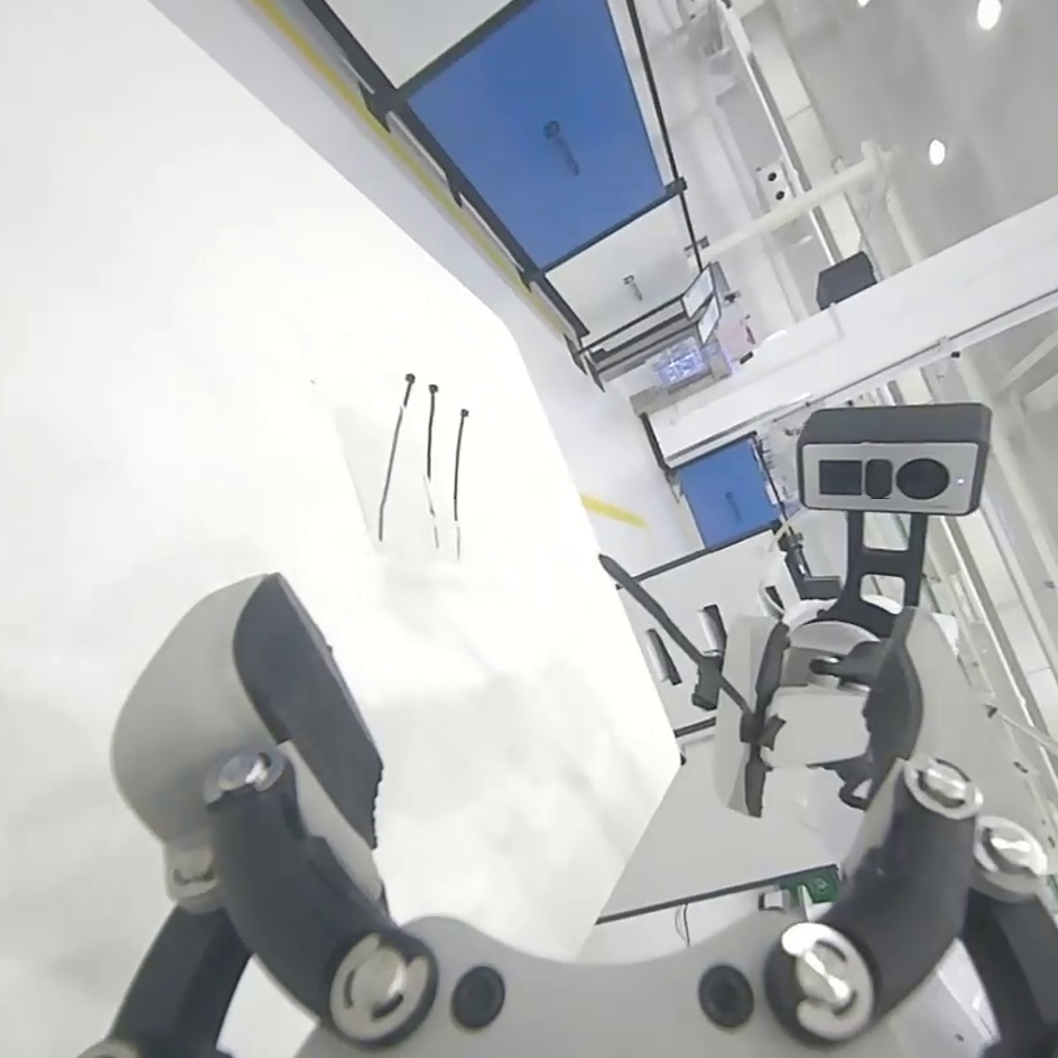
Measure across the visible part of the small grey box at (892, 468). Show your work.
Real size: about 4.3 cm
Edges: (891, 511), (895, 407)
Apparent size = sqrt((895 - 891)^2 + (511 - 407)^2) = 104 px
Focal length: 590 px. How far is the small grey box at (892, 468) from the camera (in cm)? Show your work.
Depth = focal length * real size / apparent size = 590 * 4.3 / 104 = 24.4 cm
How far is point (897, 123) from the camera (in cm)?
389.6
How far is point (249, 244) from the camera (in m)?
0.322
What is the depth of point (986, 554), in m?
4.573
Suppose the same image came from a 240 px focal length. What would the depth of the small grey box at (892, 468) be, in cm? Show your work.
Depth = focal length * real size / apparent size = 240 * 4.3 / 104 = 9.9 cm
